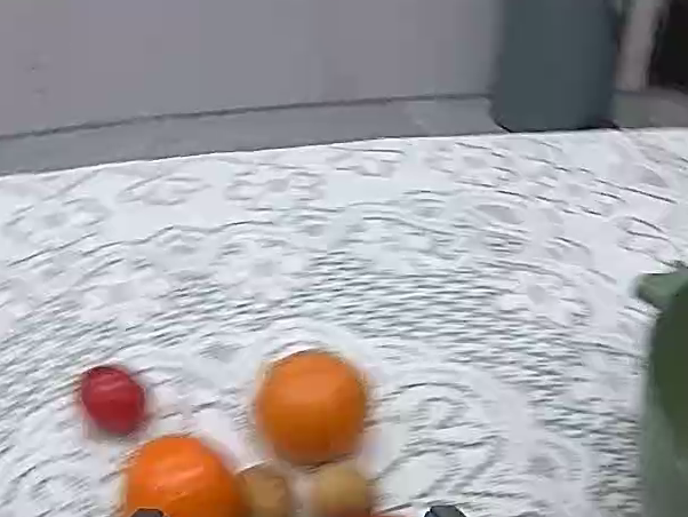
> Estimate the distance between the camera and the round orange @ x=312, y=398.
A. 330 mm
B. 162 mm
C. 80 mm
A.
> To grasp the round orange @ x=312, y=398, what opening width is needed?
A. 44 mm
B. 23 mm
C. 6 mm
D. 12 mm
A.
